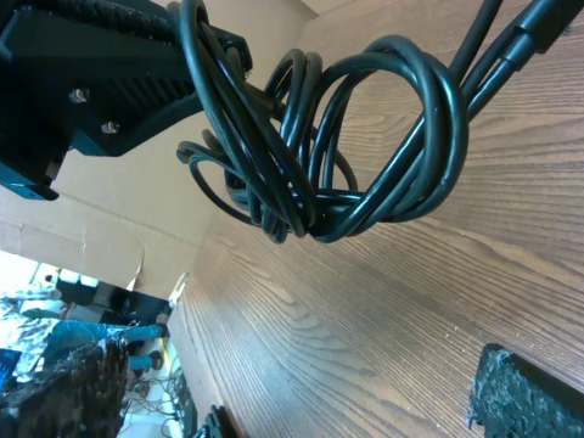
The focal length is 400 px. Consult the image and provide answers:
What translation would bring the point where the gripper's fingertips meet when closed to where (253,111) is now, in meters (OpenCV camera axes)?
(-0.014, -0.065, 0.018)

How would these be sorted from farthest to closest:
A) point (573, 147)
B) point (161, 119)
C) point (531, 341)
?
point (573, 147), point (531, 341), point (161, 119)

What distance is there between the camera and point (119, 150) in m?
0.184

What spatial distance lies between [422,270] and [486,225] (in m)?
0.076

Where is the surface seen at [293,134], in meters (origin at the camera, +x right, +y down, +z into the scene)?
(0.001, -0.027, 0.127)

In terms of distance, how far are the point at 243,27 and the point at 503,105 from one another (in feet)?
2.277

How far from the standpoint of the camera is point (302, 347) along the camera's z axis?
1.654 ft

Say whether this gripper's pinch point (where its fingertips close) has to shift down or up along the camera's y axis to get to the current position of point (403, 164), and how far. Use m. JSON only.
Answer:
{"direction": "up", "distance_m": 0.049}

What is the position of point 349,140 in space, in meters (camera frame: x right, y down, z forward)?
(0.088, -0.118, 0.591)

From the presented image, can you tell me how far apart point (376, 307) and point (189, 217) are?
620mm

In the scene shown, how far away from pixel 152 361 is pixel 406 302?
3554mm

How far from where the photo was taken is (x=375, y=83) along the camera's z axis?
23.35 inches

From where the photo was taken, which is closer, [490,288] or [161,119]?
[161,119]

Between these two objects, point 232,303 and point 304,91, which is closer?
point 304,91

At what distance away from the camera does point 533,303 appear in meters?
0.293

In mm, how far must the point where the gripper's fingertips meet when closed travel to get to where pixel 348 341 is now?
365

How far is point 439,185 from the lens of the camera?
10.4 centimetres

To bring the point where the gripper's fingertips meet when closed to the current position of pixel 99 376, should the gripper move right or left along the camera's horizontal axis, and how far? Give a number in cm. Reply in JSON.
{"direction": "left", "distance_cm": 4.3}

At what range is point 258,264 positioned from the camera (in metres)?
0.686

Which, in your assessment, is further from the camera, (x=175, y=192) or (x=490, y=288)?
(x=175, y=192)

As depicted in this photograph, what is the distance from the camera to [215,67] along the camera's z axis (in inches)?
4.32

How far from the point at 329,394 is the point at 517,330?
221 millimetres

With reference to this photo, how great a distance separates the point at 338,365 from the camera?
1.440 ft

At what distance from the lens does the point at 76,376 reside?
0.248 ft

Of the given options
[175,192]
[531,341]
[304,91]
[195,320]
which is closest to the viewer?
[304,91]

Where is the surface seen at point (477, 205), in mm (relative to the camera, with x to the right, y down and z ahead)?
(176, -13, 366)

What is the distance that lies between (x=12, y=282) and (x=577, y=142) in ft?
10.943
